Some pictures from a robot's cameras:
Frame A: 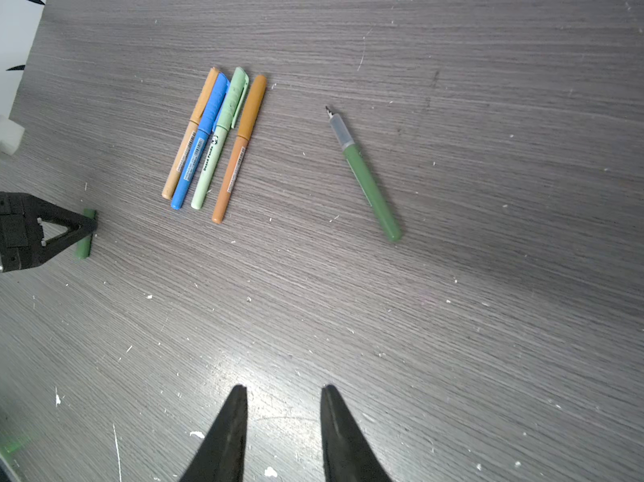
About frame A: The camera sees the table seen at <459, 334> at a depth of 201mm.
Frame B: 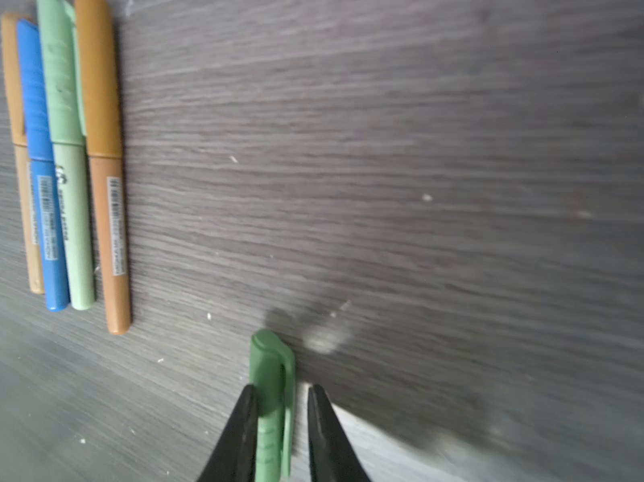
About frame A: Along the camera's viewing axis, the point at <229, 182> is 250mm out.
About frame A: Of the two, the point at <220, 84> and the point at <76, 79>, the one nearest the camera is the point at <220, 84>.
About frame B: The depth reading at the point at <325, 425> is 72mm.
